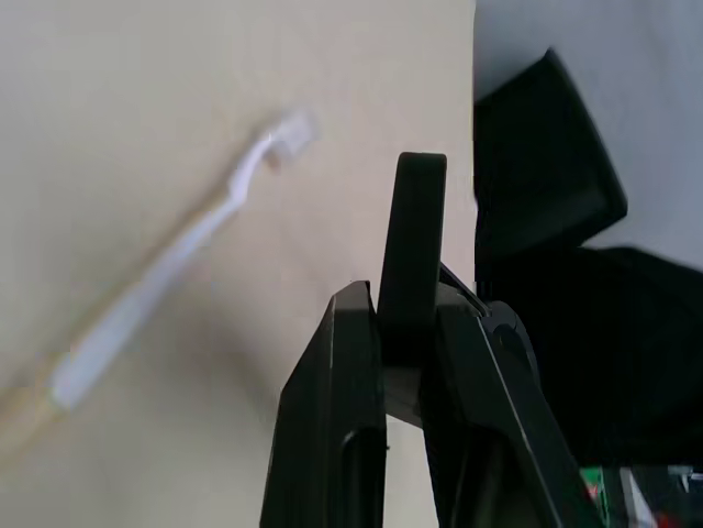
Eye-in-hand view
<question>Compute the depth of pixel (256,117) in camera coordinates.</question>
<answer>roughly 8.4 in</answer>
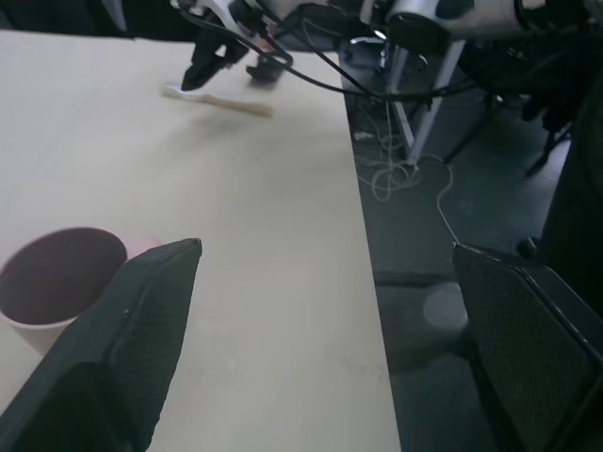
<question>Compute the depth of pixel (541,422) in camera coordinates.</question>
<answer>roughly 2.6 in</answer>
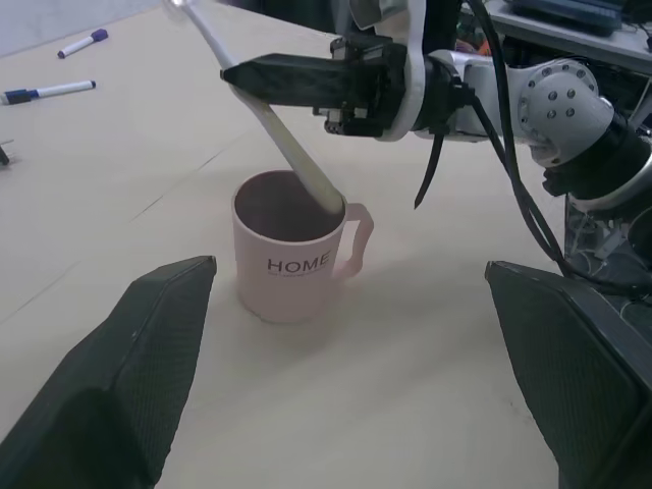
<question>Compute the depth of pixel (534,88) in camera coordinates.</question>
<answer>roughly 10.7 in</answer>
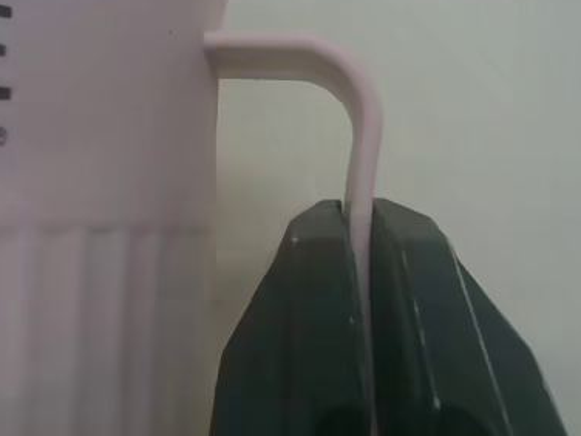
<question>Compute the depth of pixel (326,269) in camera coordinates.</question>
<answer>roughly 2.8 in</answer>
